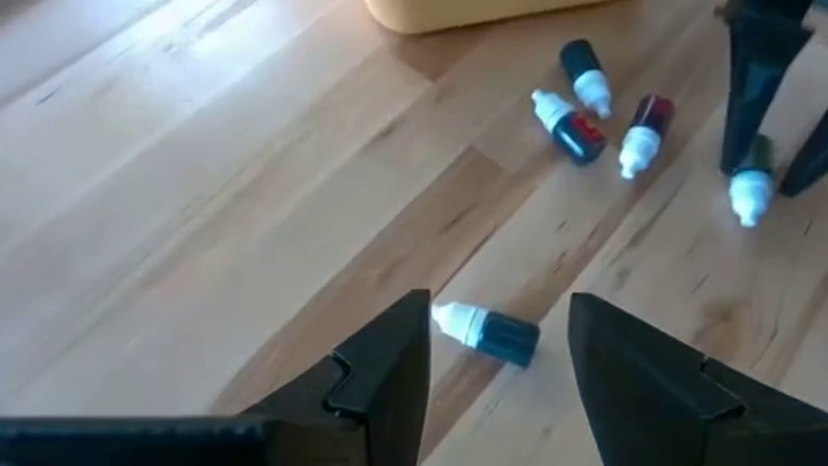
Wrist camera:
[request] need to line up on the white cap near [457, 321], how much each way
In meters, please.
[reply] 0.012 m to the left, 0.059 m down
[request] Let me know the depth of the white cap near [457, 321]. In meters, please.
[reply] about 0.224 m
